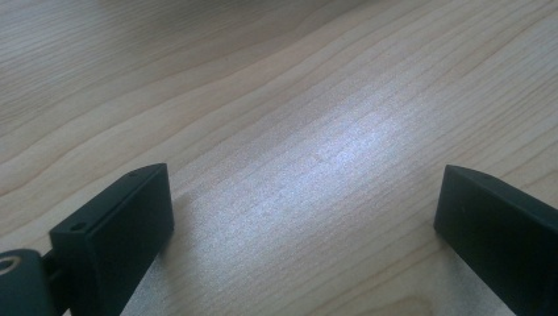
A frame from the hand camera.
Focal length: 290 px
What's the camera's distance to the spot at pixel (x=273, y=256)? Report lengths in mm.
118 millimetres.
When you look at this photo, can you tell me which of the two, the spot at pixel (x=366, y=175) or the spot at pixel (x=446, y=65), is positioned farther away from the camera that took it?
The spot at pixel (x=446, y=65).
what's the real distance the spot at pixel (x=273, y=256) to the spot at pixel (x=366, y=175)
Report lengths in mm.
57 millimetres.
So how far is the spot at pixel (x=529, y=300) from the spot at pixel (x=446, y=65)? Report lengths in mm.
145 millimetres.
Say which is more distant from the camera: the spot at pixel (x=499, y=266) or the spot at pixel (x=473, y=298).
The spot at pixel (x=473, y=298).
Depth estimate for the spot at pixel (x=26, y=282), please. Report lengths in mm.
50 millimetres.
